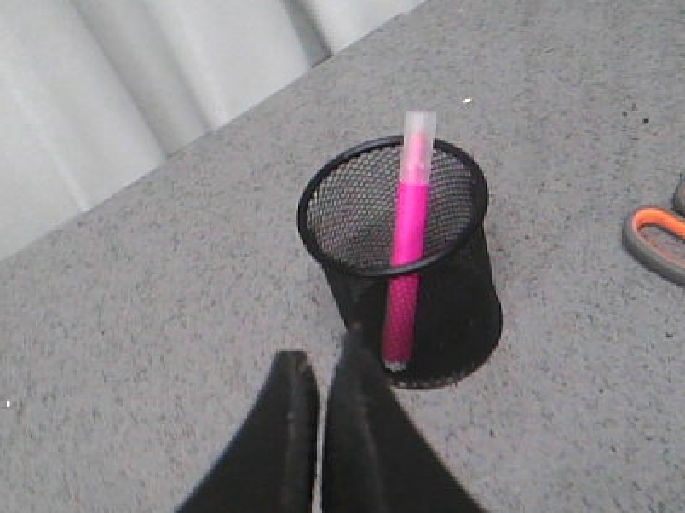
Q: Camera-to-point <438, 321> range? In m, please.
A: ~0.393m
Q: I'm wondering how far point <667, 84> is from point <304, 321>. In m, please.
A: ~0.275m
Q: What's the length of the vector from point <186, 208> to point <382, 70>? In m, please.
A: ~0.176m
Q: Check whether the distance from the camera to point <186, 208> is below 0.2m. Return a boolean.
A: false
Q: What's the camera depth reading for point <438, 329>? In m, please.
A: ~0.399m
